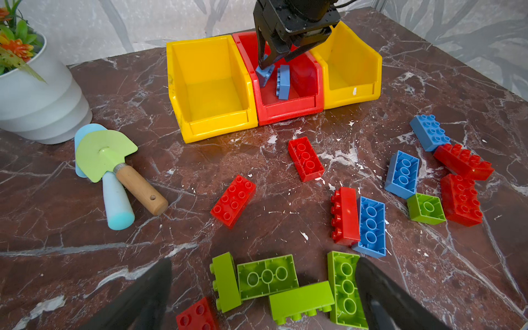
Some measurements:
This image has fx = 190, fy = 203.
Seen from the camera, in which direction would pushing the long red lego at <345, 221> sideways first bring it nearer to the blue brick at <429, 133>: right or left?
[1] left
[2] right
2
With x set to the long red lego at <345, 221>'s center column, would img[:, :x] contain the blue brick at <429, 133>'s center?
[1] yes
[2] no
2
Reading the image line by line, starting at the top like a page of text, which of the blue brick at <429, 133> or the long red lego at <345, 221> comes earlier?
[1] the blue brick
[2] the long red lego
1
